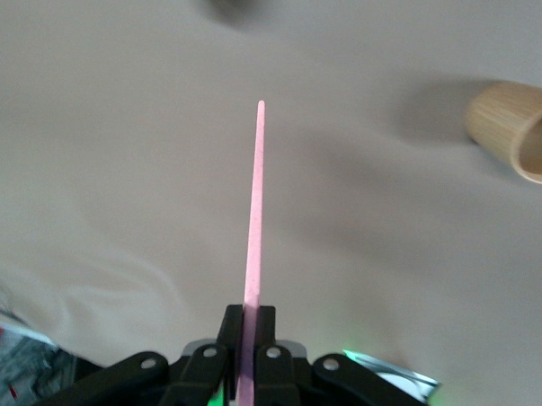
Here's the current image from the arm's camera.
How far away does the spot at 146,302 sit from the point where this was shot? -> 636 mm.
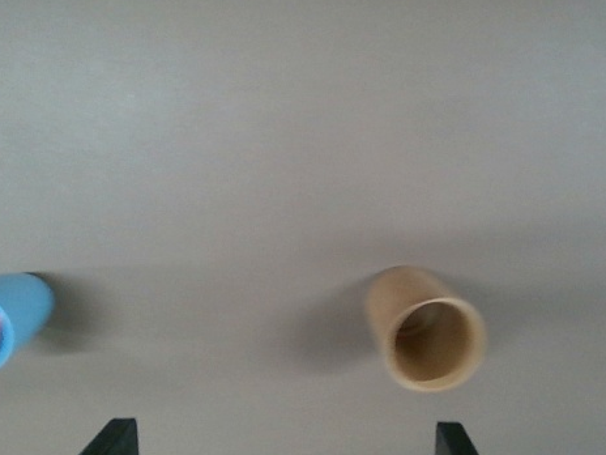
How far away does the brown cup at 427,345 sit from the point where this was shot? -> 485 mm.
